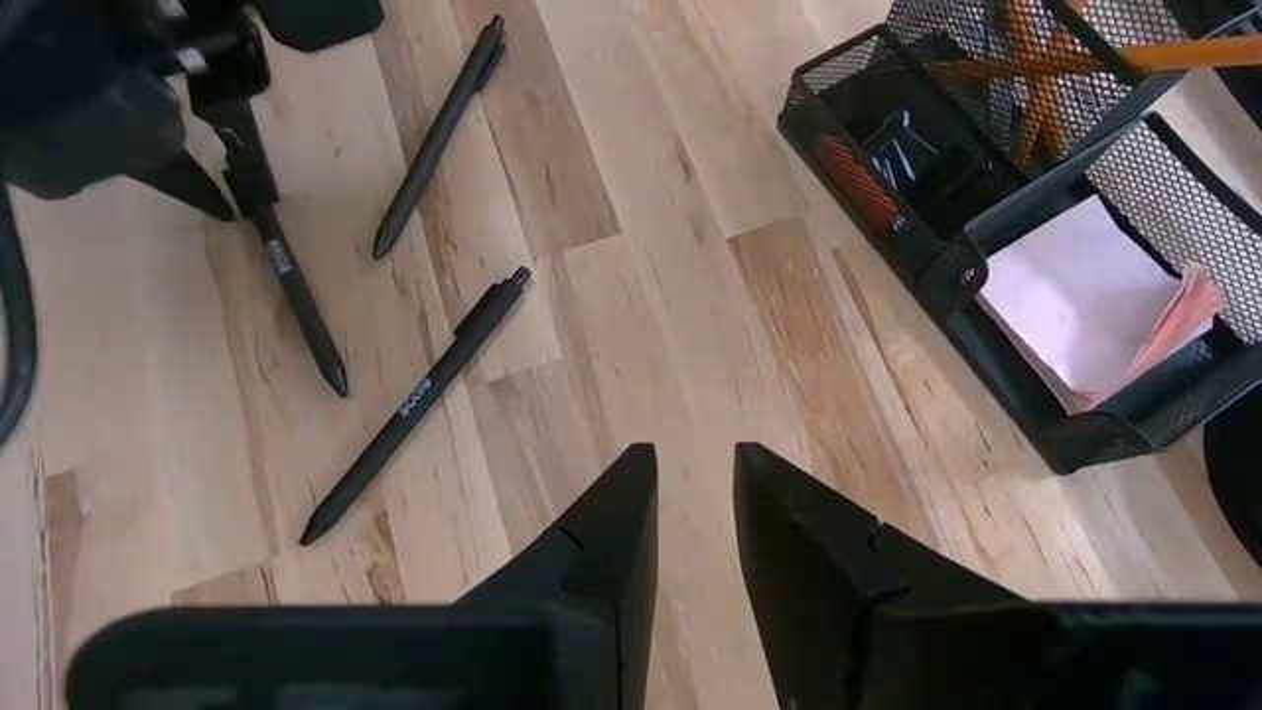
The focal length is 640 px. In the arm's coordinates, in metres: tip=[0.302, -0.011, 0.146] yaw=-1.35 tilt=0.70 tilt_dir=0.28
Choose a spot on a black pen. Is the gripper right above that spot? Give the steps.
Black pen: at (493, 306)
Where the gripper would land: (689, 533)
Error right in the image: about -0.082 m
Error up in the image: about 0.094 m
Image right, in the arm's axes = (cos(yaw), sin(yaw)) = (cos(-1.35), sin(-1.35)) = (0.219, -0.976)
Image up, in the arm's axes = (-sin(yaw), cos(yaw)) = (0.976, 0.219)
Move = error right * image right + error up * image up = -0.082 * (0.219, -0.976) + 0.094 * (0.976, 0.219) = (0.074, 0.101) m
Goal = tip + move = (0.302, -0.011) + (0.074, 0.101) = (0.376, 0.090) m
Distance to move = sqrt(0.074^2 + 0.101^2) = 0.125 m
Lined up (within 0.02 m)? 0.125 >= 0.02, so no
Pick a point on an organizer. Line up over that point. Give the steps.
Organizer: at (935, 186)
Where the gripper would land: (689, 533)
Error right in the image: about 0.112 m
Error up in the image: about 0.147 m
Image right, in the arm's axes = (cos(yaw), sin(yaw)) = (cos(-1.35), sin(-1.35)) = (0.219, -0.976)
Image up, in the arm's axes = (-sin(yaw), cos(yaw)) = (0.976, 0.219)
Move = error right * image right + error up * image up = 0.112 * (0.219, -0.976) + 0.147 * (0.976, 0.219) = (0.168, -0.077) m
Goal = tip + move = (0.302, -0.011) + (0.168, -0.077) = (0.470, -0.088) m
Distance to move = sqrt(0.168^2 + (-0.077)^2) = 0.185 m
Already lined up (within 0.02 m)? 0.185 >= 0.02, so no
